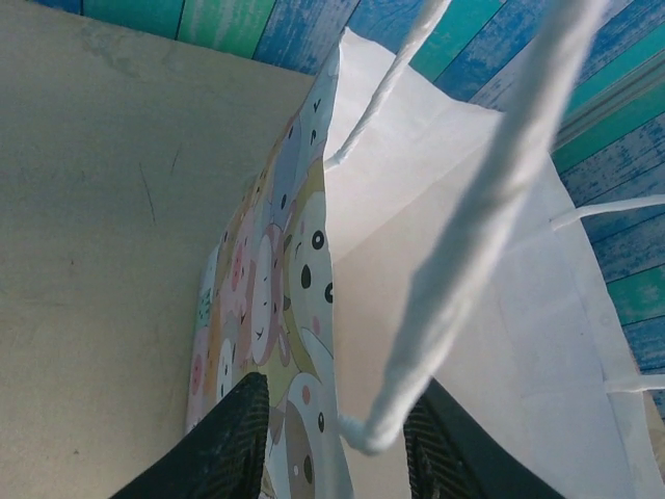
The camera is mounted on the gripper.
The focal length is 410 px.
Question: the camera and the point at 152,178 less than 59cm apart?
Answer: yes

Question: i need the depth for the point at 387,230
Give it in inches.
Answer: That's 11.5in.

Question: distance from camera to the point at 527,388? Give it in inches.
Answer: 7.7in from the camera.

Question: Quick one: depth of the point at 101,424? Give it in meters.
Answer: Maybe 0.288m.

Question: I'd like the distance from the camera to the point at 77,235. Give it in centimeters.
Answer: 33.0cm or so.

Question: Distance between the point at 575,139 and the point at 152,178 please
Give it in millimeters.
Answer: I get 816mm.

